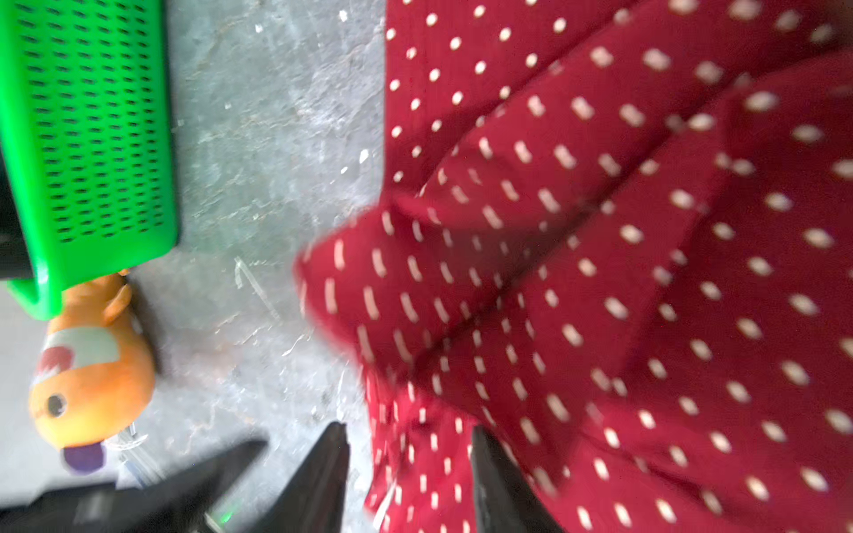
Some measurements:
What's the distance between the gripper's fingertips and the orange plush toy at x=92, y=369 (inches)? -> Approximately 15.7 inches.
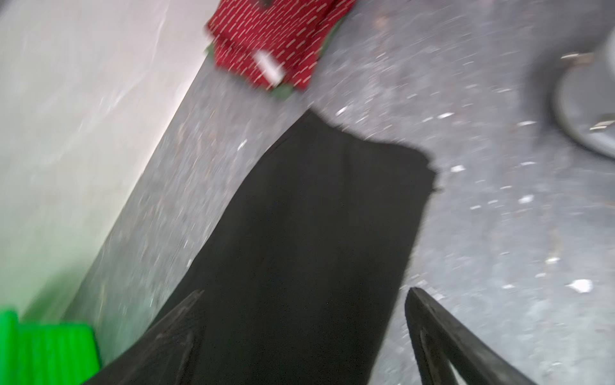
What's the distance between the gripper's fingertips and the dark green skirt at x=282, y=92 (inches)? -> Approximately 10.4 inches.
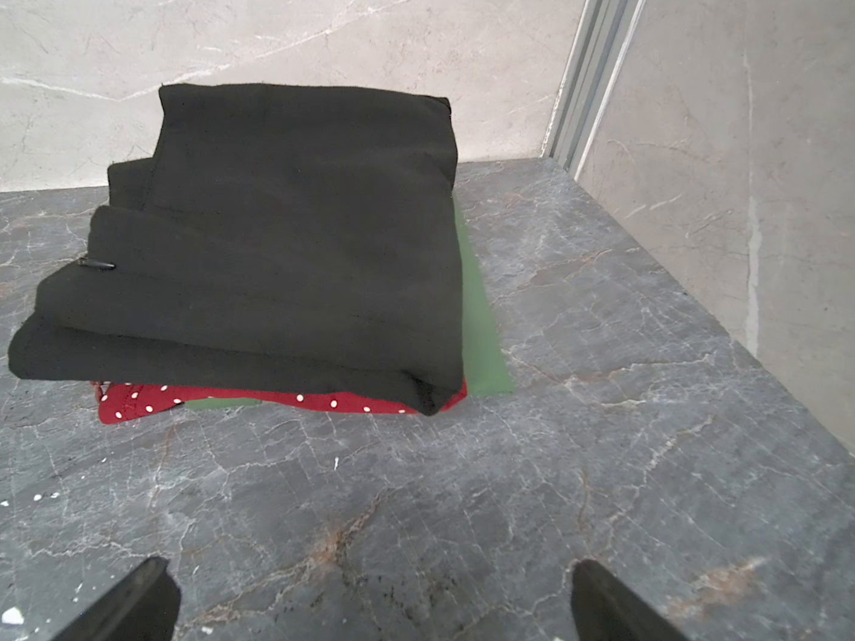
What's the distance between the gripper's fingertips and the black skirt at x=271, y=244 (inches)? -> Approximately 6.0 inches.
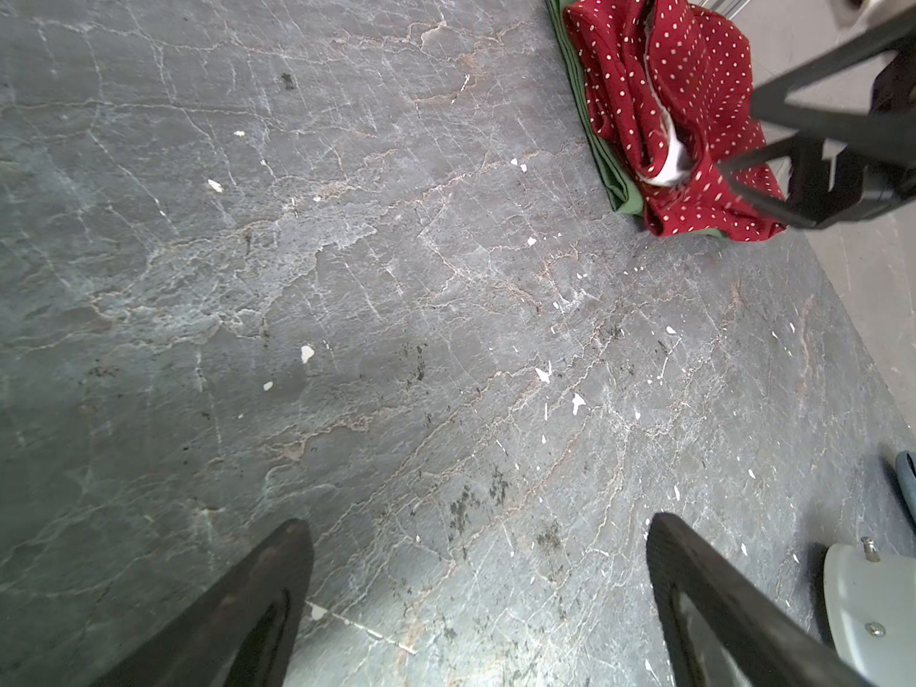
What's the distance between the gripper's fingertips and the dark green skirt at x=624, y=192 (inches)? -> Approximately 9.8 inches.
